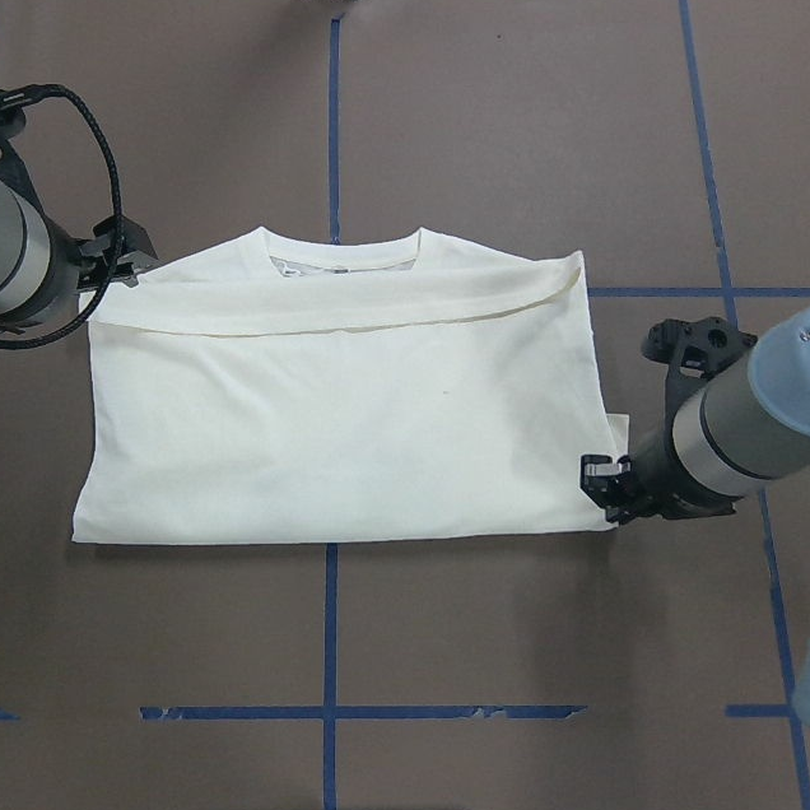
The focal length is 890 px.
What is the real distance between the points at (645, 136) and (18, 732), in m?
0.856
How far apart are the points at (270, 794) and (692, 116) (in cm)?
81.2
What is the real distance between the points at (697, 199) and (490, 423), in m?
0.350
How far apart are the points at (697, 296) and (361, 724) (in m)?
0.530
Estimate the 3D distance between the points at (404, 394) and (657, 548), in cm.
27.1
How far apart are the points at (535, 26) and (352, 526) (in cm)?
62.7
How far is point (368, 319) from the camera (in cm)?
88.0
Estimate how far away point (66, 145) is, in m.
0.956
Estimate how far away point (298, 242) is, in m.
0.914
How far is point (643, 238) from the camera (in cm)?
92.9
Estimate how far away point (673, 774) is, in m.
0.740
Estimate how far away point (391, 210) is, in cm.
93.6
